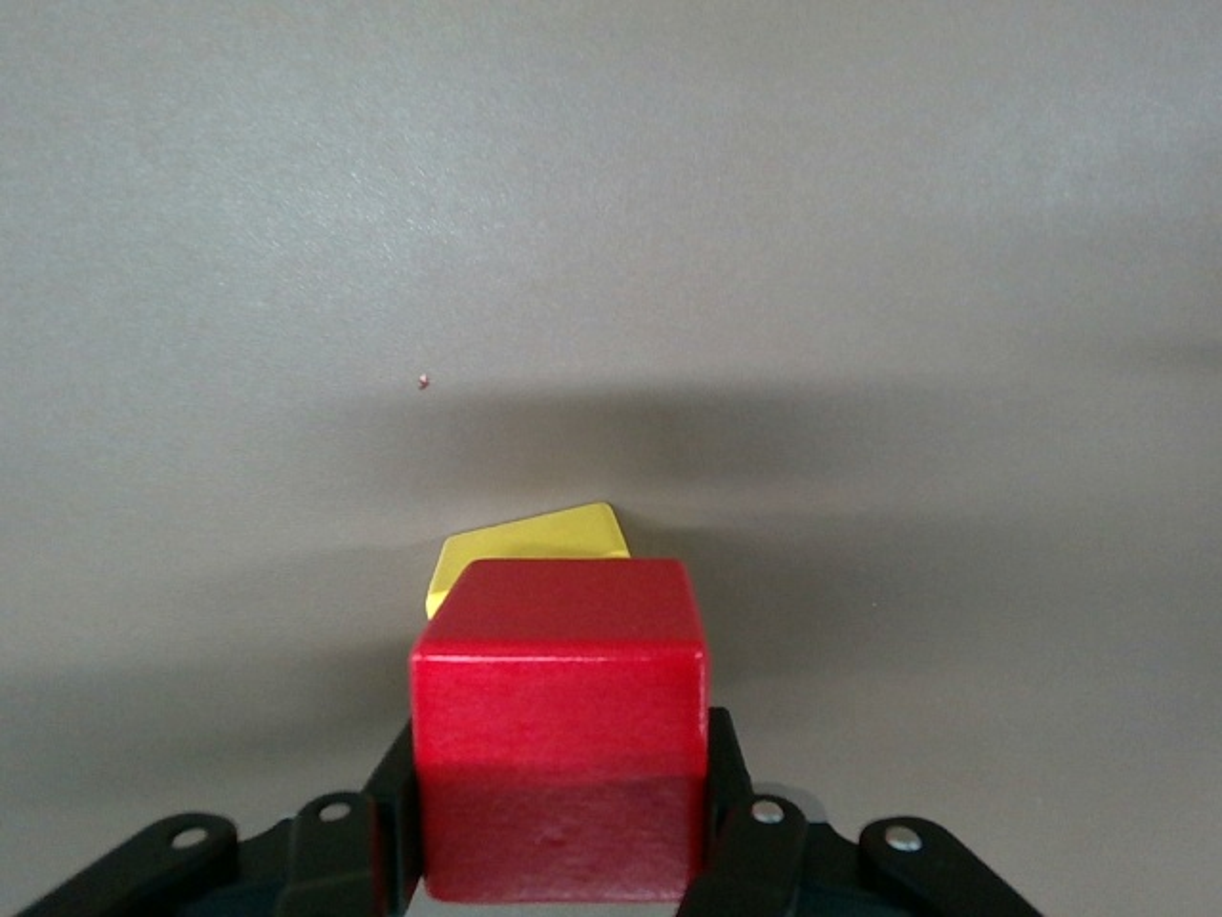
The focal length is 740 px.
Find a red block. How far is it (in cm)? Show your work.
Position in the image: (558, 669)
Edges: (415, 730), (705, 730)
Size in the image = 705 - 415 = 290 px
Real size ≈ 5.1 cm
Distance from the camera = focal length * real size / size in the image = 740 * 5.1 / 290 = 13.0 cm
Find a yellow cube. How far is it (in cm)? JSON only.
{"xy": [583, 530], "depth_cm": 20.7}
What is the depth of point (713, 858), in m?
0.10
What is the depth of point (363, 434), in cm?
21.3
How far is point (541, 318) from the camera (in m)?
0.21
